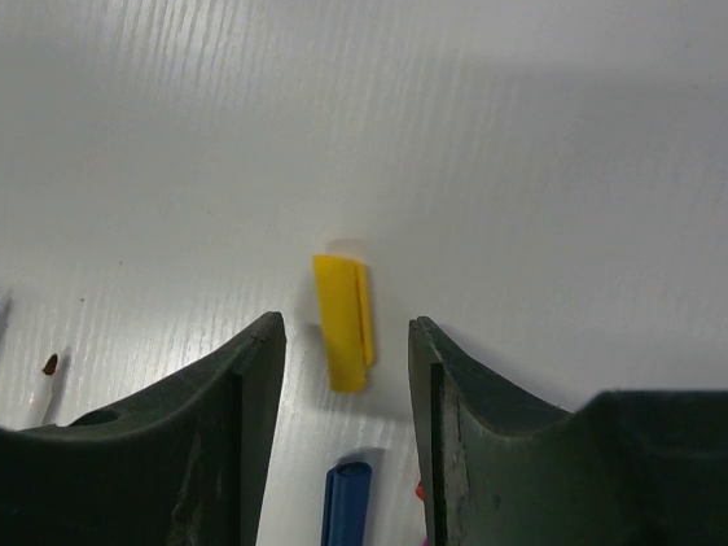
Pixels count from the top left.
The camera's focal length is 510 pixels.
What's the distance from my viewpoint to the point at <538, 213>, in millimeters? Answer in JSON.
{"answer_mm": 146}
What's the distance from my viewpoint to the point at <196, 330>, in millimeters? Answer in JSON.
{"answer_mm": 167}
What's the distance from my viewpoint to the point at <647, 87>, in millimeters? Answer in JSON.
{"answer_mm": 138}
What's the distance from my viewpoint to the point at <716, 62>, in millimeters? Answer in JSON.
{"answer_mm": 134}
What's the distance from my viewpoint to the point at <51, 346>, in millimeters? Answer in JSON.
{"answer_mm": 176}
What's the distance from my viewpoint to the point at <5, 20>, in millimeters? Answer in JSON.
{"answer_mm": 162}
